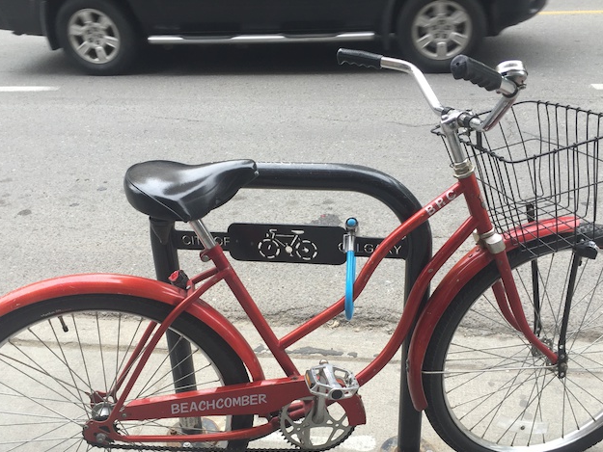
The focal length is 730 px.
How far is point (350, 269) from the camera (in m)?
2.031
